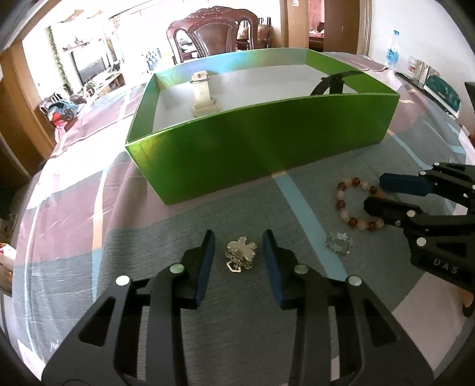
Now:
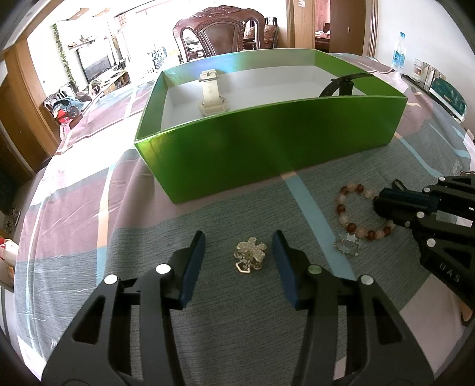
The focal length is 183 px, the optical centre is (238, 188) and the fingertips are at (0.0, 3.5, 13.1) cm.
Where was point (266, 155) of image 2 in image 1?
[255, 154]
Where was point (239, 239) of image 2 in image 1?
[229, 238]
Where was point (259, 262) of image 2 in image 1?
[249, 261]
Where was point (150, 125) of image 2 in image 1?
[141, 127]
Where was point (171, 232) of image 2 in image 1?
[163, 233]
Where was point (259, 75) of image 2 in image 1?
[251, 75]
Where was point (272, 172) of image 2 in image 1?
[263, 171]
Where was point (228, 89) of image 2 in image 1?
[220, 90]
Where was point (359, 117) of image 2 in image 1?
[348, 114]
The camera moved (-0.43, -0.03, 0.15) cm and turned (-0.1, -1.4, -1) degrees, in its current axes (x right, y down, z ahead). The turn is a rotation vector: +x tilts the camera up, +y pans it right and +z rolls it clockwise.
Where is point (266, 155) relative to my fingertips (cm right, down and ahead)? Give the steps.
In image 1: (255, 154)
Lens distortion: small
Corrected for the turn = (255, 154) rotated by (0.1, 1.4, 1) degrees = (260, 154)
Parallax in x = 260 - 266 = -6 px, too small to triangulate
Estimated depth ~ 13.9 cm
Right of the camera = (x - centre x) * depth / focal length = (266 - 238) * 13.9 / 183 = 2.1 cm
Down from the camera = (y - centre y) * depth / focal length = (155 - 188) * 13.9 / 183 = -2.5 cm
From the fingertips = (right, down, depth) - fingertips = (2.1, -2.5, 13.9) - (0.0, 3.5, 13.1) = (2.1, -6.0, 0.8) cm
If I closed now, would that point be between the fingertips? no
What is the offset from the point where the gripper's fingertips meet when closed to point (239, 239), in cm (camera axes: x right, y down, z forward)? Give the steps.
In image 1: (229, 238)
Lens distortion: small
Corrected for the turn = (229, 238) rotated by (0.1, 1.4, 1) degrees = (233, 237)
Parallax in x = 233 - 239 = -6 px, too small to triangulate
Estimated depth ~ 13.2 cm
Right of the camera = (x - centre x) * depth / focal length = (239 - 238) * 13.2 / 183 = 0.1 cm
Down from the camera = (y - centre y) * depth / focal length = (239 - 188) * 13.2 / 183 = 3.7 cm
From the fingertips = (right, down, depth) - fingertips = (0.1, 3.7, 13.2) - (0.0, 3.5, 13.1) = (0.1, 0.2, 0.1) cm
If I closed now, would that point be between the fingertips? yes
